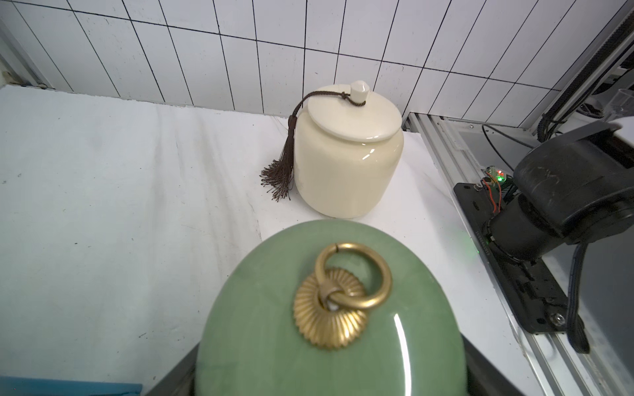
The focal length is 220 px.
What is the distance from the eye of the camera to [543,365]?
0.211 meters

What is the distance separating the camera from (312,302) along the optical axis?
61 millimetres

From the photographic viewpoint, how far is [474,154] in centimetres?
41.3

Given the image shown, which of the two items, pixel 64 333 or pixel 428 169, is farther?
pixel 428 169

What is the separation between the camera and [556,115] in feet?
1.562

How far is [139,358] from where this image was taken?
17.0 centimetres

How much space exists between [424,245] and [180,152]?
13.28 inches

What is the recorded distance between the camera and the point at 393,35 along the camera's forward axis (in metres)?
0.370

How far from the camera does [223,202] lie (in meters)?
0.265

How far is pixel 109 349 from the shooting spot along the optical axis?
0.557ft

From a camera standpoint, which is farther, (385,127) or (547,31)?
(547,31)

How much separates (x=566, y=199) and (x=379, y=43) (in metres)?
0.332

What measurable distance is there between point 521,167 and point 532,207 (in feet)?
0.145

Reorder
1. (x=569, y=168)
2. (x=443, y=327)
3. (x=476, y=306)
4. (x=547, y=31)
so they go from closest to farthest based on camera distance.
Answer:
(x=443, y=327)
(x=569, y=168)
(x=476, y=306)
(x=547, y=31)

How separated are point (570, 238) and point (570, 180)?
5.3cm

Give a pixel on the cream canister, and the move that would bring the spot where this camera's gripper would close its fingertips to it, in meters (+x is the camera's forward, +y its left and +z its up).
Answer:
[346,153], offset (0.110, -0.018, 0.089)

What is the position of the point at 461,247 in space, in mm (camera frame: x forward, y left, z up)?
(278, -167, -57)

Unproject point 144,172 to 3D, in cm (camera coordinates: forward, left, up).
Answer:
(27.3, 22.5, 3.1)
